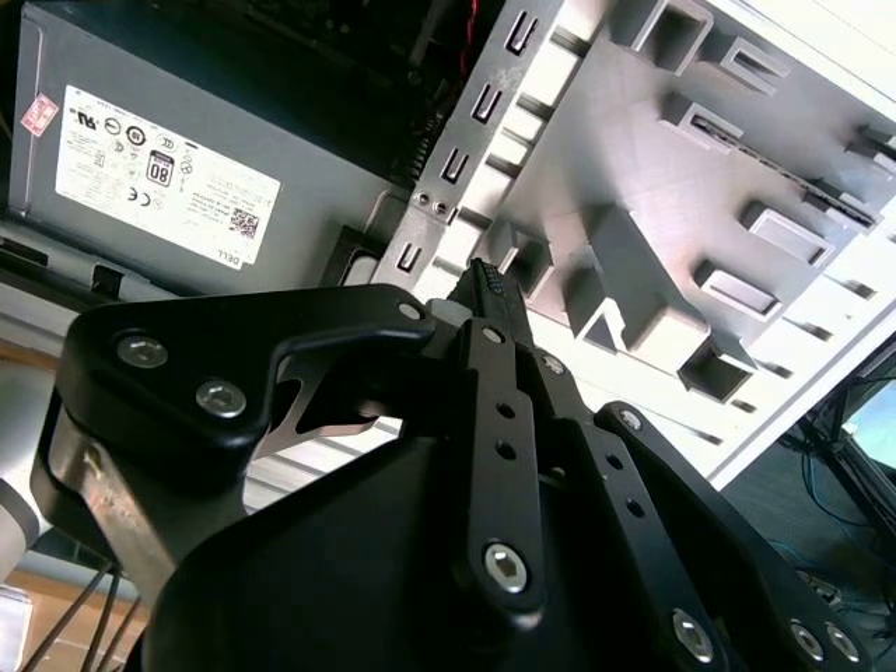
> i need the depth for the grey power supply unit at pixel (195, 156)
About 19.9 cm
